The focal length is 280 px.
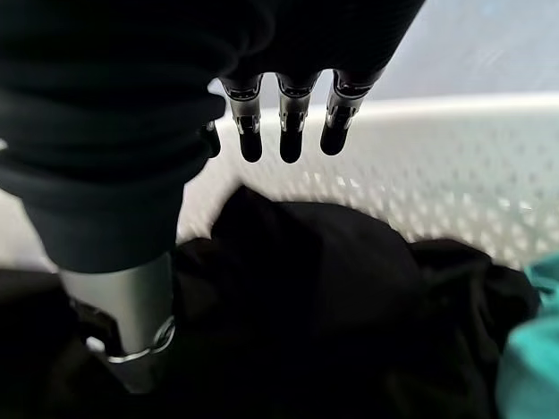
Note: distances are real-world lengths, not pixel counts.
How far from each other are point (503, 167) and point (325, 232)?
12.2cm

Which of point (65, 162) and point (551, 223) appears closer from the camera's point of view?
point (65, 162)

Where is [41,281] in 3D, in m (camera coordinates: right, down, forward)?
(-0.085, 0.026, 0.096)

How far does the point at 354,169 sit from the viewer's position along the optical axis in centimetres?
23.4

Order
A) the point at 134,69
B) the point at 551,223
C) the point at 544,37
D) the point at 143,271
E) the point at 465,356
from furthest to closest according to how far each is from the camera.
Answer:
the point at 544,37 > the point at 551,223 > the point at 465,356 > the point at 143,271 > the point at 134,69

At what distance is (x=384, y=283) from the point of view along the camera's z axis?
0.528 feet

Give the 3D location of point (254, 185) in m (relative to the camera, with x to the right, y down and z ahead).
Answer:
(-0.025, -0.024, 0.282)

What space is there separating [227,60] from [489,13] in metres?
0.423

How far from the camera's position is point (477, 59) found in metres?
0.362

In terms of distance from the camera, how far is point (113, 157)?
50 millimetres

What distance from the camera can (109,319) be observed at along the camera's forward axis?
0.217ft

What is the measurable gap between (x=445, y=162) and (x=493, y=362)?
0.413ft

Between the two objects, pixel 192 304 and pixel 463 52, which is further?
pixel 463 52

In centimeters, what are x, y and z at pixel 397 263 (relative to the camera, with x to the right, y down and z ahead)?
(7.2, 3.4, 17.5)

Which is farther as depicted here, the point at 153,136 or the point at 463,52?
the point at 463,52

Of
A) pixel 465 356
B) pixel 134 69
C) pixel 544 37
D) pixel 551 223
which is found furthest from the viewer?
pixel 544 37

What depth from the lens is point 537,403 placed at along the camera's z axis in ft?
0.357

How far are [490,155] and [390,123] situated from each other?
6.5 centimetres

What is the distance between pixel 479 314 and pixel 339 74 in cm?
14.7

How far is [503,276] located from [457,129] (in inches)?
3.80

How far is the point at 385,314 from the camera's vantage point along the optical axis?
15.0 cm

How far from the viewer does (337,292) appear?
15.5 cm

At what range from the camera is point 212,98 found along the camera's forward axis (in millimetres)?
64
